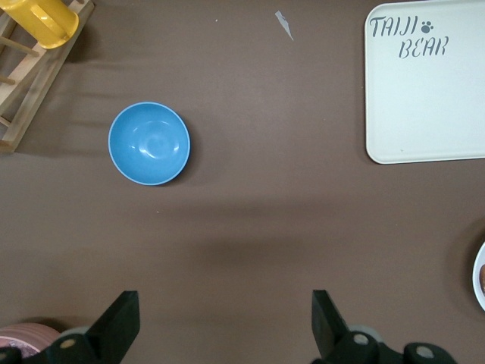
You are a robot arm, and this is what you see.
The blue bowl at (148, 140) within 600 mm of the fingers' ends? (Y/N) Y.
